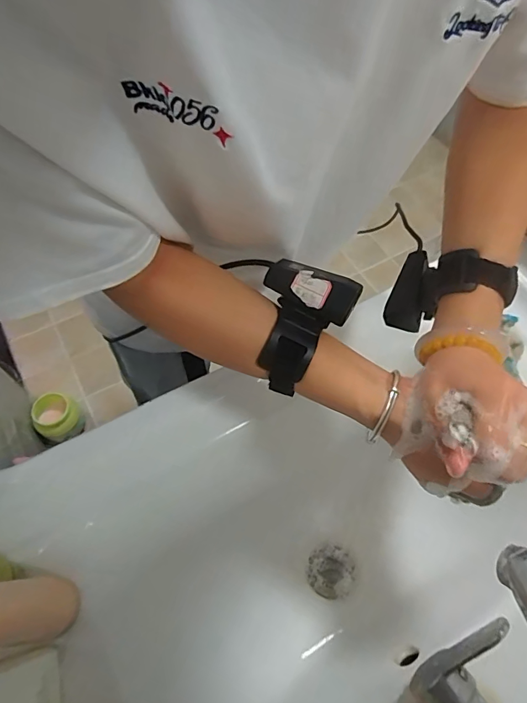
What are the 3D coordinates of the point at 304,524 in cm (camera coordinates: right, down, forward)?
(5.1, 21.6, 54.2)

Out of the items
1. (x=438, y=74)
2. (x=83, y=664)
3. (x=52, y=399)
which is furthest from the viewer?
(x=52, y=399)

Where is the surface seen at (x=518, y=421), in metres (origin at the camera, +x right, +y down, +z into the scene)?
(0.155, 0.042, 0.262)

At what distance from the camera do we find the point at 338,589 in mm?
530

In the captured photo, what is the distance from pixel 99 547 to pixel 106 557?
13 millimetres

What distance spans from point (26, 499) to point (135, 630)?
0.169 metres

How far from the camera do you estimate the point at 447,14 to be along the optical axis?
0.780ft

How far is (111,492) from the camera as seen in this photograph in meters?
0.451

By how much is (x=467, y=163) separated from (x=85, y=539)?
49.0cm

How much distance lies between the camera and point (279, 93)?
0.216 meters

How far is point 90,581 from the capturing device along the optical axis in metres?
0.417

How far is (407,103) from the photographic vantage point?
276 millimetres

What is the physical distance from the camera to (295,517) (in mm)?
536

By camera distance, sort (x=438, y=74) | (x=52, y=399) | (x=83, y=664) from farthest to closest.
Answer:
1. (x=52, y=399)
2. (x=83, y=664)
3. (x=438, y=74)

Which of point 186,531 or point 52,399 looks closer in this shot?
point 186,531

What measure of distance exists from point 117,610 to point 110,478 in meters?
0.125

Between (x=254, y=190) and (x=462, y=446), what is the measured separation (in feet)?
0.651

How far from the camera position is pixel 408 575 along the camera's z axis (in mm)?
531

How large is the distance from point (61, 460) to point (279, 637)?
30.8 cm

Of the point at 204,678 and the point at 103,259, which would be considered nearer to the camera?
the point at 103,259

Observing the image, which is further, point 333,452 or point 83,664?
point 333,452

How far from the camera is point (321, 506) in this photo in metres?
0.552

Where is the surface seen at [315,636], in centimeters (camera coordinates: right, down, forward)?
(5.9, 32.7, 49.6)
